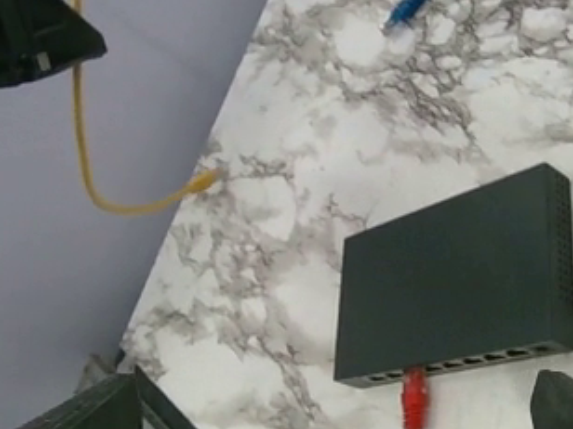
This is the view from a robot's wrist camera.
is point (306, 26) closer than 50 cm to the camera Nope
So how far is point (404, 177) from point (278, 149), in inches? About 7.0 in
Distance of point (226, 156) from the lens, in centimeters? About 73.4 cm
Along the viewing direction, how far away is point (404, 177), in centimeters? About 50.9 cm
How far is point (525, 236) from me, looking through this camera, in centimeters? About 37.4 cm
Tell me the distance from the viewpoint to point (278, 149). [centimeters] About 65.9 cm
